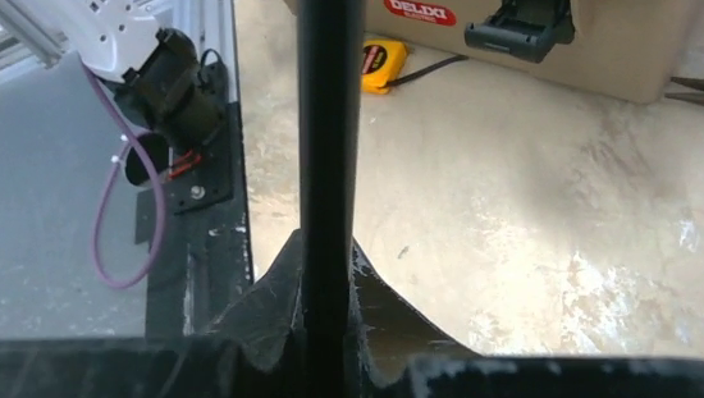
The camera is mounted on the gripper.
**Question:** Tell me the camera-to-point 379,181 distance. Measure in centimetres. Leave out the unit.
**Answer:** 51.9

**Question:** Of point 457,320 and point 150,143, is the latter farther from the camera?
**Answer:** yes

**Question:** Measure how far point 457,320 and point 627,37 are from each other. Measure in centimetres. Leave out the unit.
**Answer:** 24.0

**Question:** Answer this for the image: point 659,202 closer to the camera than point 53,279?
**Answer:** yes

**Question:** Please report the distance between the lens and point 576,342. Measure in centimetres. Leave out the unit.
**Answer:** 39.9

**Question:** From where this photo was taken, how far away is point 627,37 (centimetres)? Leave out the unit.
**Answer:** 39.2

